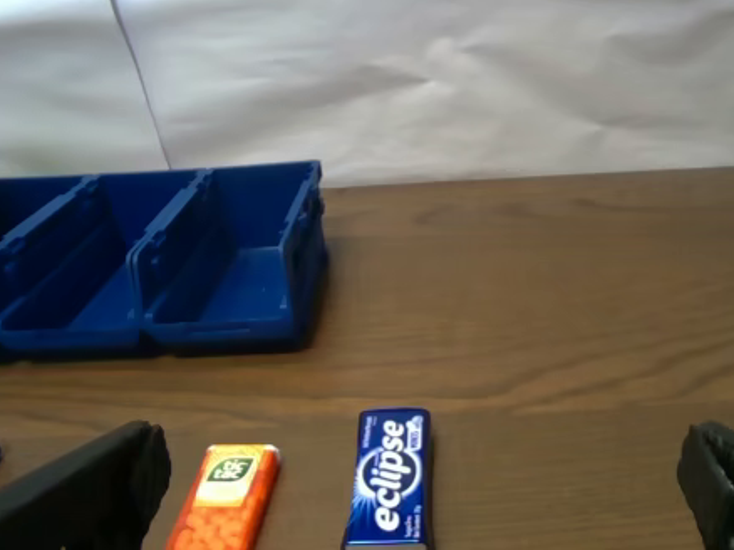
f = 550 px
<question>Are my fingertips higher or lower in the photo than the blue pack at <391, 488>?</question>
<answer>higher</answer>
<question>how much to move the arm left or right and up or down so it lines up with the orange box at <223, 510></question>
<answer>10.0 cm left, then 15.6 cm down</answer>
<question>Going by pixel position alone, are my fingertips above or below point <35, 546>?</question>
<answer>above</answer>
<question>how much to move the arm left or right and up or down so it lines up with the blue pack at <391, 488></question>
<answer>2.1 cm left, then 14.6 cm down</answer>
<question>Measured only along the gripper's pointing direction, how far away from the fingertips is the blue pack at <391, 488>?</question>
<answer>10.1 cm</answer>
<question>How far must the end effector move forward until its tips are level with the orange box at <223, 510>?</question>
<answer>9.5 cm</answer>
